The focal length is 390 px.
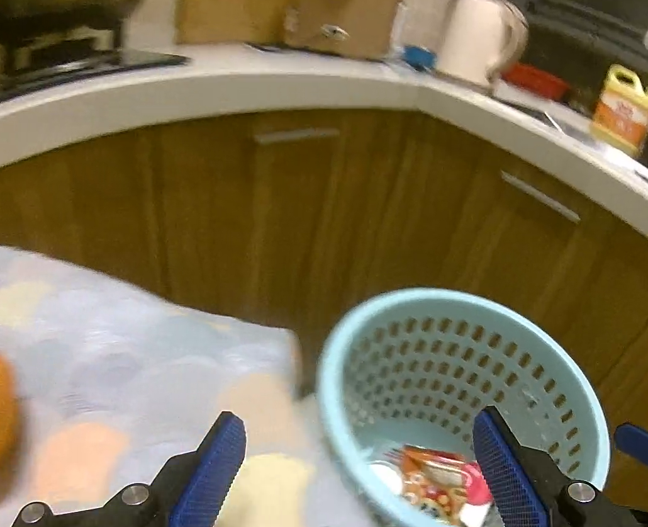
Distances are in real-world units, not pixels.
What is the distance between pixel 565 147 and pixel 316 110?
35.8 cm

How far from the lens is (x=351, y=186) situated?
667mm

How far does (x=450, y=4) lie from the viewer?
1041mm

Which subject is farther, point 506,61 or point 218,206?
point 506,61

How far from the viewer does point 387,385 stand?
1.414 feet

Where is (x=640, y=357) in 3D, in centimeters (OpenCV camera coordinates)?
(48.7, 12.8, 43.6)

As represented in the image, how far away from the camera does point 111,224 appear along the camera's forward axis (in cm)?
40.5

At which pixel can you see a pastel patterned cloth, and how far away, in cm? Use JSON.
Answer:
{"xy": [122, 354], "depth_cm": 19.5}

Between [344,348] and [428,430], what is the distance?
0.26 metres

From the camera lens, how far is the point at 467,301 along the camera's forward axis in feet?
1.27

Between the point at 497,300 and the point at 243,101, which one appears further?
the point at 497,300

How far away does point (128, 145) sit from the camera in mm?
369

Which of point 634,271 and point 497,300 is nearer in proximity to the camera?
point 634,271

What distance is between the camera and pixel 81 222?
0.37m

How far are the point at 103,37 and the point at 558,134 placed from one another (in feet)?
2.53

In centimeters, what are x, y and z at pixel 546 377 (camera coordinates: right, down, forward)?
(23.6, 11.6, 34.9)

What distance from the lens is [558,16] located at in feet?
2.71

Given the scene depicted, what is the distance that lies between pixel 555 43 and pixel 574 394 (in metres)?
1.08
